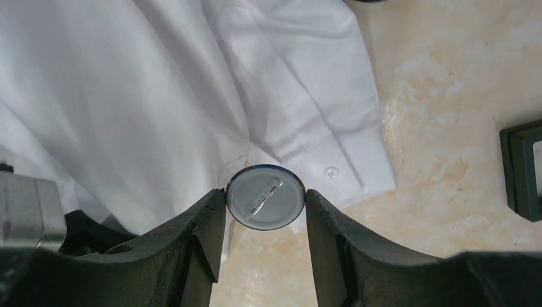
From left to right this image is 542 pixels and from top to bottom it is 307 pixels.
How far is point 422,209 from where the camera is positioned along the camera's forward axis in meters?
0.23

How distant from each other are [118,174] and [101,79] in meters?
0.06

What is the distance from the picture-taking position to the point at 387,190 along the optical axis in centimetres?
23.2

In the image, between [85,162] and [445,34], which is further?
[445,34]

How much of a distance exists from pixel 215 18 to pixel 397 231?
0.23m

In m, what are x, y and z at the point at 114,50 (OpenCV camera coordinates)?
(-0.091, -0.060, 0.159)

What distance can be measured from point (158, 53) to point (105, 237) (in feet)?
0.40

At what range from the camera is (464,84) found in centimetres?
20.1

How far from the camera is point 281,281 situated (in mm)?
273

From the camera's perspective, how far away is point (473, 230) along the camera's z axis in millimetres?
235

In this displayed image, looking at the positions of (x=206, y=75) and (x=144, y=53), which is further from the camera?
(x=206, y=75)

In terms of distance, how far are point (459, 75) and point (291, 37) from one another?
0.413ft

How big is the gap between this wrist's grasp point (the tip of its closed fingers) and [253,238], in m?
0.13

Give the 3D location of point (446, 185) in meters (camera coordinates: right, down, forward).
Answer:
(0.144, 0.025, 0.225)

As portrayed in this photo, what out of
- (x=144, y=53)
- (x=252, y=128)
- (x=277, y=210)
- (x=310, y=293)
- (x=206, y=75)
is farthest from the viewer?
(x=310, y=293)

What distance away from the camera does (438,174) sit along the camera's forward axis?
22.3cm

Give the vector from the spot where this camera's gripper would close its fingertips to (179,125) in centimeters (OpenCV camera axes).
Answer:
(-5.4, -3.9, 2.6)

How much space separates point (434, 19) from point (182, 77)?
177mm

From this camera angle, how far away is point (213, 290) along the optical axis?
286 millimetres

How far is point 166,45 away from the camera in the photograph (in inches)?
6.86

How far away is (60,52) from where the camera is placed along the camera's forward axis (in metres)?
0.14

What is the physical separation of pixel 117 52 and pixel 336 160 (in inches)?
6.59

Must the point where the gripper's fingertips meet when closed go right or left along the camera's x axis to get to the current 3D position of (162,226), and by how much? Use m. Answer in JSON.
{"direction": "left", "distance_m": 0.033}

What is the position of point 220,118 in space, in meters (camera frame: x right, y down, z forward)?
(-0.036, -0.026, 0.194)

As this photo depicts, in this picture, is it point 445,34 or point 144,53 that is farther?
point 445,34

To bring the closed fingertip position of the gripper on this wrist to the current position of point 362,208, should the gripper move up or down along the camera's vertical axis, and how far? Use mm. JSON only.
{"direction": "down", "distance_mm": 25}

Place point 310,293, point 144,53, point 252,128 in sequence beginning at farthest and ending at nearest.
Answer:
point 310,293 → point 252,128 → point 144,53
